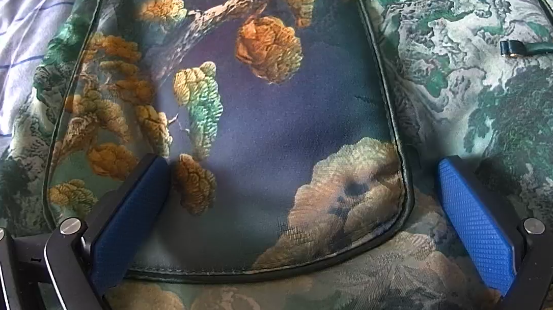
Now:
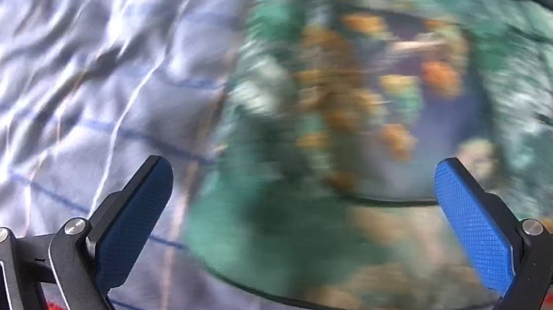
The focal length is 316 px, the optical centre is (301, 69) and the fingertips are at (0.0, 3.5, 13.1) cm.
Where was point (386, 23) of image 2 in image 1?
out of view
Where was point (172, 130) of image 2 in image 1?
out of view
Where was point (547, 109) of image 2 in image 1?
[524, 26]
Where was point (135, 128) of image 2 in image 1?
out of view
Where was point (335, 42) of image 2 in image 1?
[114, 47]
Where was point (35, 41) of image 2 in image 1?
out of view
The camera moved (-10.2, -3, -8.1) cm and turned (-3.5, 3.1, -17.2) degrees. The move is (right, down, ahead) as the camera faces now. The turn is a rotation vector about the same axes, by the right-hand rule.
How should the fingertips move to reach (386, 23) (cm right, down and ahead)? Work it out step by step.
In image 1: out of view, so can't triangulate
Depth by eye ≈ 20.7 cm
Right of the camera ≈ 5.7 cm
Down from the camera ≈ -3.2 cm
From the fingertips = (right, down, depth) - fingertips = (5.7, -3.2, 20.7) - (0.0, 3.5, 13.1) = (5.7, -6.7, 7.6) cm
Between the fingers? no
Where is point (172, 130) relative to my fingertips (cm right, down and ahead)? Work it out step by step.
In image 1: out of view, so can't triangulate
Depth by eye ≈ 16.3 cm
Right of the camera ≈ -7.2 cm
Down from the camera ≈ 3.4 cm
From the fingertips = (right, down, depth) - fingertips = (-7.2, 3.4, 16.3) - (0.0, 3.5, 13.1) = (-7.2, -0.1, 3.2) cm
Between the fingers? no
